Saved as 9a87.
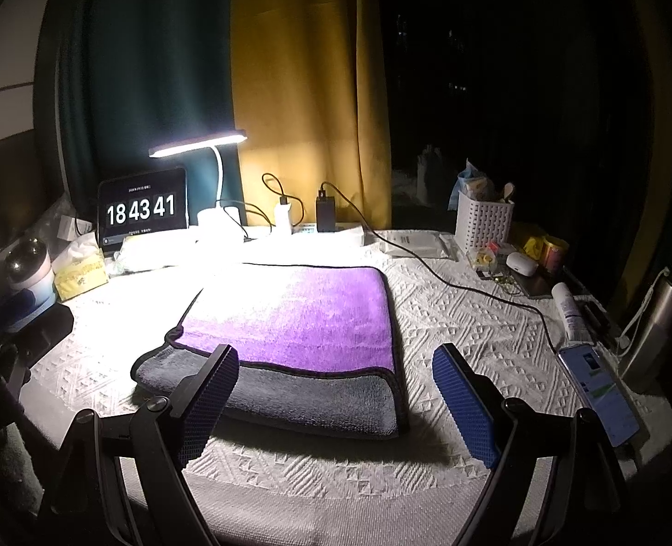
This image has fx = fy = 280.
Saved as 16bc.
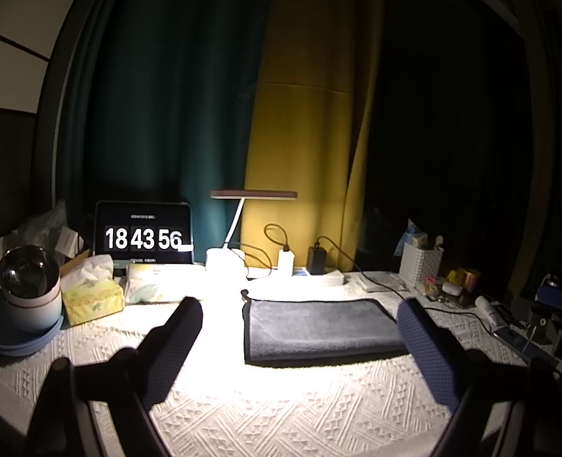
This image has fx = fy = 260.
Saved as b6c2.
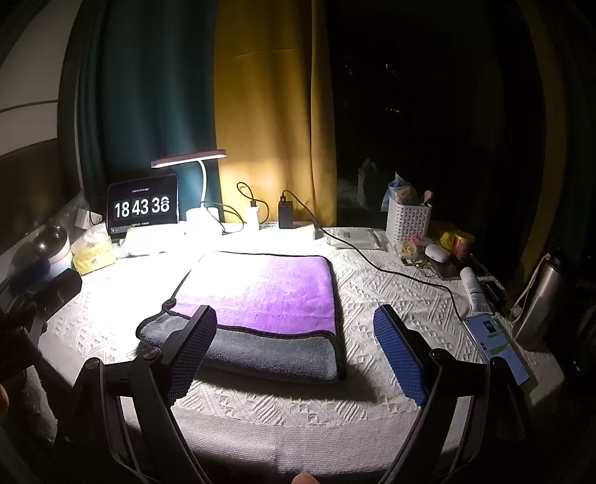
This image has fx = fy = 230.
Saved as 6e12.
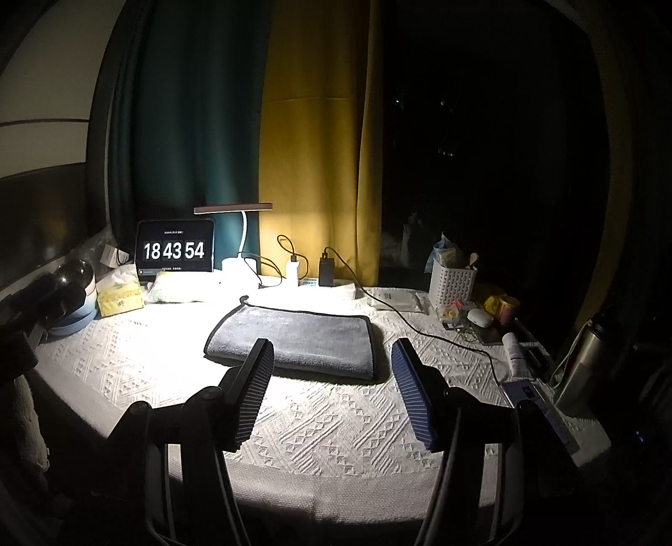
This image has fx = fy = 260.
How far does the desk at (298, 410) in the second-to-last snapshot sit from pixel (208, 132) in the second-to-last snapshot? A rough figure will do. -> 26 inches
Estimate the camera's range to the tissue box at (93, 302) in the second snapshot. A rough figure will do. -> 14 inches
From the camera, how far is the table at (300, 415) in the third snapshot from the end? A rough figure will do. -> 11 inches
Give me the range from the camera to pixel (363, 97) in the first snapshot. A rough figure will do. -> 18 inches
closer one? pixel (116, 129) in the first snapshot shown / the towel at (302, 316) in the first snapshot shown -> the towel at (302, 316) in the first snapshot shown
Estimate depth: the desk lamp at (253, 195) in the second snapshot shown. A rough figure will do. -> 17 inches
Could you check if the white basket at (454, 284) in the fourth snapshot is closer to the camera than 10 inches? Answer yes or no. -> no
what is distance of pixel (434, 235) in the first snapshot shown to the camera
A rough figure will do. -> 23 inches
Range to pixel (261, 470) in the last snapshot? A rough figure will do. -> 9 inches
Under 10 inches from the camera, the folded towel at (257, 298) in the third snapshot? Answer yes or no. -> no
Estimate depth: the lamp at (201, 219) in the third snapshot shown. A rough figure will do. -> 23 inches
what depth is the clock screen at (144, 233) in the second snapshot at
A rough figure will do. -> 22 inches
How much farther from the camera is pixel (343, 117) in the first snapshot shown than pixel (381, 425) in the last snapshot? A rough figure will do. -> 7 inches
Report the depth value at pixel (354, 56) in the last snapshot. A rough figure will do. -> 18 inches
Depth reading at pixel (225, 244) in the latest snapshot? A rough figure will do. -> 27 inches
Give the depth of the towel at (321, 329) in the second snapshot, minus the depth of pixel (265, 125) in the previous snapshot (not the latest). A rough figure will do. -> -3 inches
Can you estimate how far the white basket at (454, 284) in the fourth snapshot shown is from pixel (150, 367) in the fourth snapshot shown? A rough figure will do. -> 27 inches
